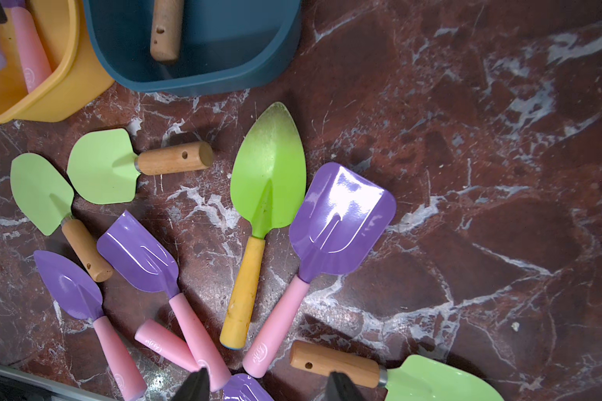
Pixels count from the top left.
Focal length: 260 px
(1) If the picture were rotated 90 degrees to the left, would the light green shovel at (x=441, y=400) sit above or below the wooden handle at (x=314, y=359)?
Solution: above
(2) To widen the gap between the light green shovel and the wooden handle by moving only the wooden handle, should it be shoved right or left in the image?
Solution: left
